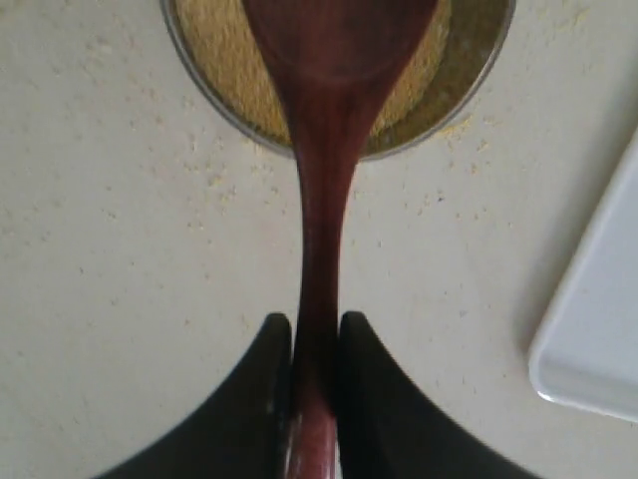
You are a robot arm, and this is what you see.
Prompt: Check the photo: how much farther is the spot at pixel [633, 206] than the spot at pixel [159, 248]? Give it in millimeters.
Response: Measured from the camera, the spot at pixel [633, 206] sits behind the spot at pixel [159, 248] by 42mm.

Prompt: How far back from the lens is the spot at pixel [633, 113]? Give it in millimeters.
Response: The distance from the camera to the spot at pixel [633, 113] comes out to 294mm.

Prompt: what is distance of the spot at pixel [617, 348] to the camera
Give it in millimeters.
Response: The camera is separated from the spot at pixel [617, 348] by 341mm.

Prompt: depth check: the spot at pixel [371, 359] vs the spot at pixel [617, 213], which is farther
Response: Seen from the camera, of the spot at pixel [371, 359] and the spot at pixel [617, 213] the further one is the spot at pixel [617, 213].

